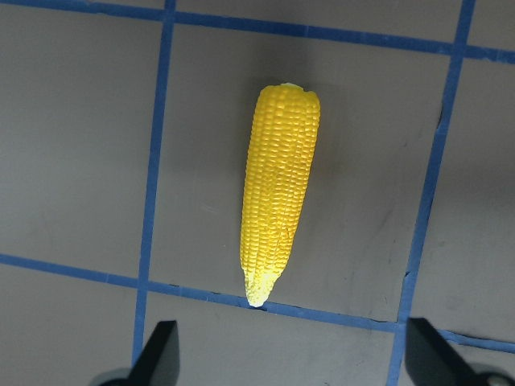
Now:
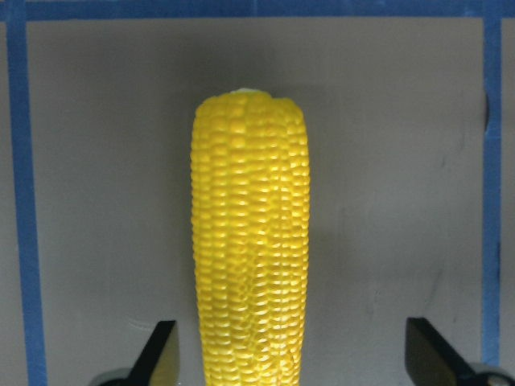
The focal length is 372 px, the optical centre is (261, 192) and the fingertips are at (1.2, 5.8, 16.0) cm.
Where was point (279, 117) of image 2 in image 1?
[303, 102]
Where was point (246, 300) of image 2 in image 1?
[268, 195]
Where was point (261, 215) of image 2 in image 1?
[284, 153]
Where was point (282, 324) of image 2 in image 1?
[285, 212]
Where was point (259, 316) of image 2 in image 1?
[274, 205]
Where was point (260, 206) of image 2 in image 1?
[284, 148]
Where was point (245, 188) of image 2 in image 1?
[278, 137]
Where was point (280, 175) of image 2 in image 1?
[298, 134]
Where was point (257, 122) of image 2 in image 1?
[291, 104]
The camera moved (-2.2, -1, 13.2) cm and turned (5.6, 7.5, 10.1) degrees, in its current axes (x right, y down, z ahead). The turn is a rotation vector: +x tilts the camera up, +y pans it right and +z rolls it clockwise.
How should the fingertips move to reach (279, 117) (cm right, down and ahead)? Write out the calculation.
Same point in image 1: (303, 102)
Lens distortion: small
Without the rotation = (303, 102) rotated by (-5.6, -7.5, -10.1) degrees = (241, 138)
Disparity in x = 241 - 279 = -38 px
Pixels from centre = 241 - 261 = -20 px
Depth = (focal length * move right - pixels from centre * move ahead) / disparity = (372 * (-2.2) - (-20) * 13.2) / (-38) = (-818.4 - (-264)) / (-38) = -554.4 / (-38) = 14.6 cm
Right of the camera = (x - centre x) * depth / focal length = (279 - 261) * 14.6 / 372 = 0.7 cm
Down from the camera = (y - centre y) * depth / focal length = (117 - 192) * 14.6 / 372 = -2.9 cm
From the fingertips = (right, down, depth) - fingertips = (0.7, -2.9, 14.6) - (1.2, 5.8, 16.0) = (-0.5, -8.7, -1.4) cm
Between the fingers? no
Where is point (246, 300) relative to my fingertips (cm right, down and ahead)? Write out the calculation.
Same point in image 1: (268, 195)
Lens distortion: small
Without the rotation = (268, 195) rotated by (-5.6, -7.5, -10.1) degrees = (223, 235)
Disparity in y = 235 - 300 = -65 px
Pixels from centre = 235 - 192 = 43 px
Depth = (focal length * move down - pixels from centre * move ahead) / disparity = (372 * (-1) - 43 * 13.2) / (-65) = (-372 - 567.6) / (-65) = -939.6 / (-65) = 14.5 cm
Right of the camera = (x - centre x) * depth / focal length = (246 - 261) * 14.5 / 372 = -0.6 cm
Down from the camera = (y - centre y) * depth / focal length = (300 - 192) * 14.5 / 372 = 4.2 cm
From the fingertips = (right, down, depth) - fingertips = (-0.6, 4.2, 14.5) - (1.2, 5.8, 16.0) = (-1.8, -1.6, -1.5) cm
Between the fingers? maybe
